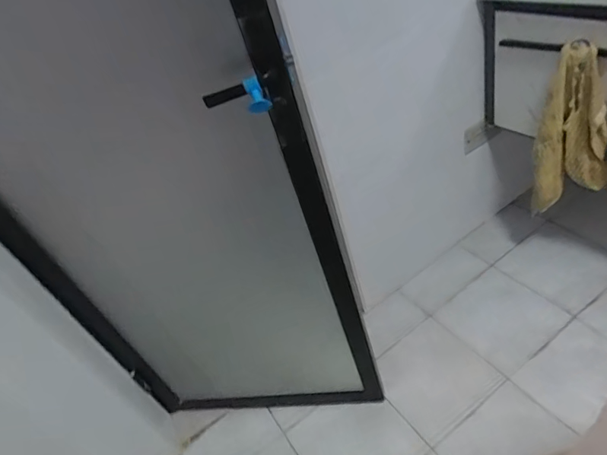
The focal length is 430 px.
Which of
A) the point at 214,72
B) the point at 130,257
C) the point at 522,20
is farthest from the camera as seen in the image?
the point at 522,20

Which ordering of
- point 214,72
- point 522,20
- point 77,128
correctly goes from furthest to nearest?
1. point 522,20
2. point 77,128
3. point 214,72

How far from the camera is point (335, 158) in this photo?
1.241 meters

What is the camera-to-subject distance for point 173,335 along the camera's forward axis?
3.994 feet

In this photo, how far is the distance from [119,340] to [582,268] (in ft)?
4.781

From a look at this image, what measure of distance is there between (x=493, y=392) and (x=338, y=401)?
17.23 inches

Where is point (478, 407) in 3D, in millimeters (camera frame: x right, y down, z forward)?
(486, 500, 1209)

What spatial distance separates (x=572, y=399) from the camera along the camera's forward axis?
3.856 ft

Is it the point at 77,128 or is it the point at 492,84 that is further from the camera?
the point at 492,84

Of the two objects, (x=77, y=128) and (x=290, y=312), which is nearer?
(x=77, y=128)

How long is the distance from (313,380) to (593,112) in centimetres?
102.7

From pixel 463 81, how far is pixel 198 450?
136.8 centimetres

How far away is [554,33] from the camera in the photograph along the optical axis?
4.177 ft

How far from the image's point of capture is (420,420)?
1.220 metres

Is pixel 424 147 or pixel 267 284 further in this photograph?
pixel 424 147

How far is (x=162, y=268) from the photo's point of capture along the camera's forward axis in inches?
44.83

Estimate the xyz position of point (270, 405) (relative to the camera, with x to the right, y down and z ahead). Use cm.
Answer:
(-10.1, 54.5, 132.7)

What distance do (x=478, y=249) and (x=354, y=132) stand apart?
0.759 meters

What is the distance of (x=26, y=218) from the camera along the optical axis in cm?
91.9

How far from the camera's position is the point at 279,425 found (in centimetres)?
128.7

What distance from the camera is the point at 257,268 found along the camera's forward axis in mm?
1174

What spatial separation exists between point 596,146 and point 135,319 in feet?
4.209

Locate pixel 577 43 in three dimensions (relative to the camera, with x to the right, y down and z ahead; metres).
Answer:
(0.657, -0.440, 1.041)
